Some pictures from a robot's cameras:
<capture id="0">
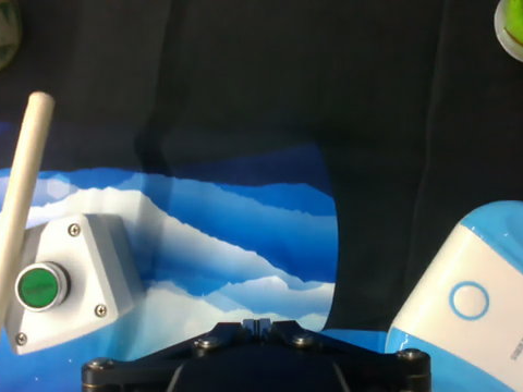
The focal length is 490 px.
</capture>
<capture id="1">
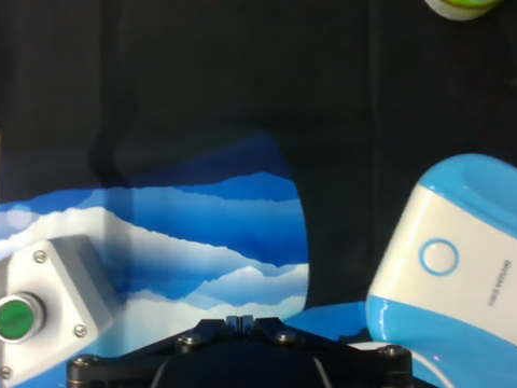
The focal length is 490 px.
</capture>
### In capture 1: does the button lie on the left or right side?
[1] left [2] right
2

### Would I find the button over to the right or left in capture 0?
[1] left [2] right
2

